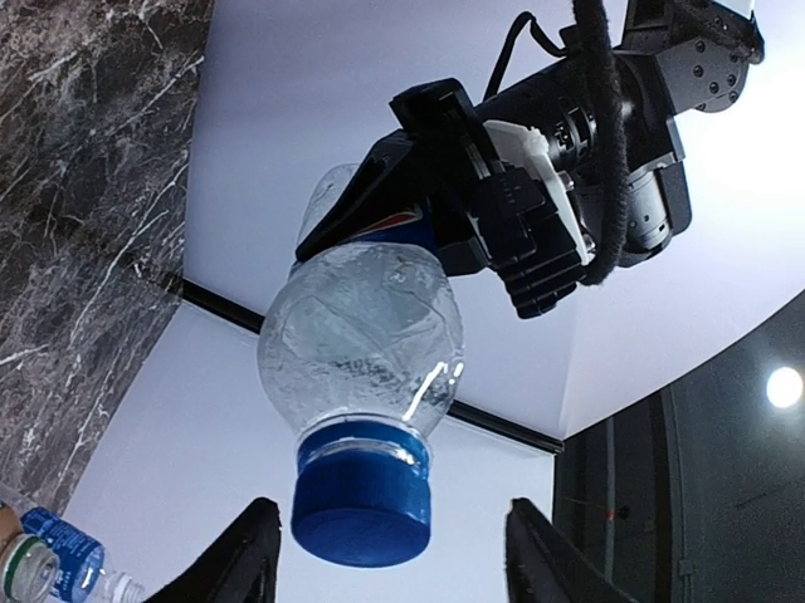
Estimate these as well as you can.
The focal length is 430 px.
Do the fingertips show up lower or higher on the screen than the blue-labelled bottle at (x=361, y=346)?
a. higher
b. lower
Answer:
b
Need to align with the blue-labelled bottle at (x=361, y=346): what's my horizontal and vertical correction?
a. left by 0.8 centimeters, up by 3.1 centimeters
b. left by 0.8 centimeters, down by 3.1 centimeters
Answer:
a
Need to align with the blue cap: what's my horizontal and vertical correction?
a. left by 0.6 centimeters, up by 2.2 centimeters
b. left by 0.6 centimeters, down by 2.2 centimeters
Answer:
a
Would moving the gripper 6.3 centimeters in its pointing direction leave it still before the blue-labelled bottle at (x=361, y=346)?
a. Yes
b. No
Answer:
b
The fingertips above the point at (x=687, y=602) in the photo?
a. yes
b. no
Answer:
a
